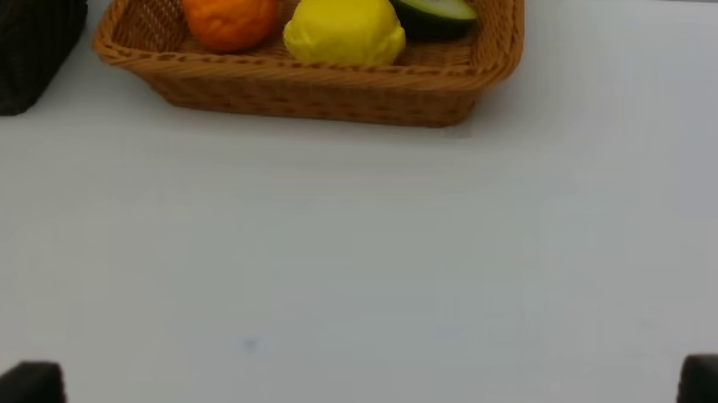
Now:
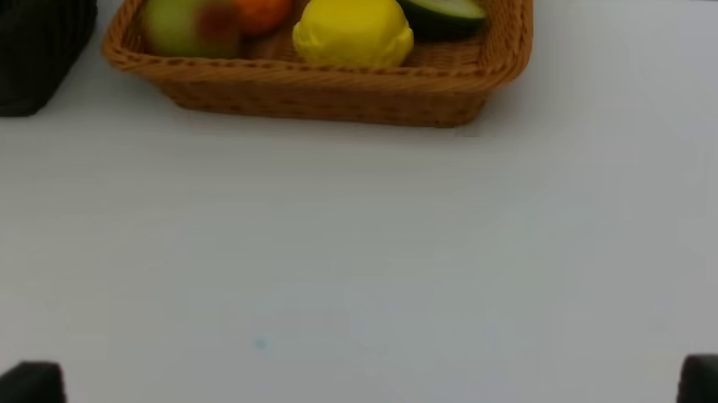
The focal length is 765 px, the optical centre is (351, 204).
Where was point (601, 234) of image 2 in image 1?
[592, 233]
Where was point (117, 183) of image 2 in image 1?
[107, 181]
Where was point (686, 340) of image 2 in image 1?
[677, 337]
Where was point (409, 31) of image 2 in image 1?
[401, 30]
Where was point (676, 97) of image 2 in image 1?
[666, 97]
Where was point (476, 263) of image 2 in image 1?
[468, 262]
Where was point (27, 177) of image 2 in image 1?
[16, 175]
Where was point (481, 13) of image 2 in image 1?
[473, 14]
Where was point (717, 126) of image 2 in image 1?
[707, 126]
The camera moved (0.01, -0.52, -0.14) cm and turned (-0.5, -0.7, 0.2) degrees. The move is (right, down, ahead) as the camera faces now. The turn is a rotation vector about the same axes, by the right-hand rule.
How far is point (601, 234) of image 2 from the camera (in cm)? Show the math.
In image 1: (592, 233)
Lens distortion: small
Without the rotation = (592, 233) rotated by (0.5, 0.7, -0.2) degrees = (602, 226)
Shift in y = 226 − 234 = -8 px, too small to triangulate
Depth ≈ 47.6 cm
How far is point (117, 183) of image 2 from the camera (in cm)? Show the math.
In image 1: (107, 181)
Lens distortion: small
Without the rotation = (107, 181) rotated by (0.5, 0.7, -0.2) degrees = (117, 175)
Shift in y = 175 − 183 = -8 px, too small to triangulate
Depth ≈ 53.6 cm
